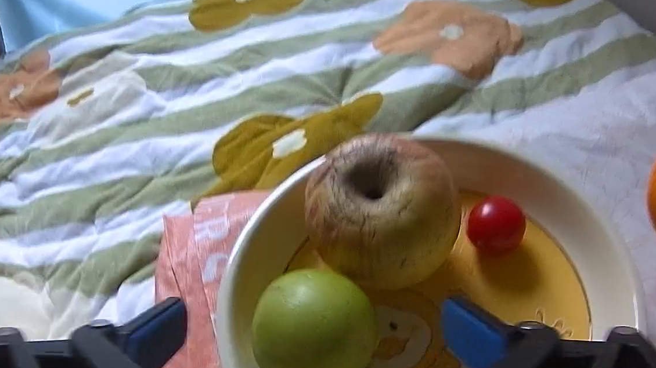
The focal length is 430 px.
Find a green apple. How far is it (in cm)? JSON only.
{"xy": [315, 332], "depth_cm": 14.7}
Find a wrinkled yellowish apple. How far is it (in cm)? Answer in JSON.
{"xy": [382, 207], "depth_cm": 17.6}
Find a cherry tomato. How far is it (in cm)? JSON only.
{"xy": [496, 225], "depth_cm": 20.5}
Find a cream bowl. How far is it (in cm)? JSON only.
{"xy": [620, 265], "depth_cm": 17.1}
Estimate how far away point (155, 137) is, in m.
0.64
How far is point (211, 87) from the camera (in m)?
0.71
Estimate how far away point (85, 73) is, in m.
0.79
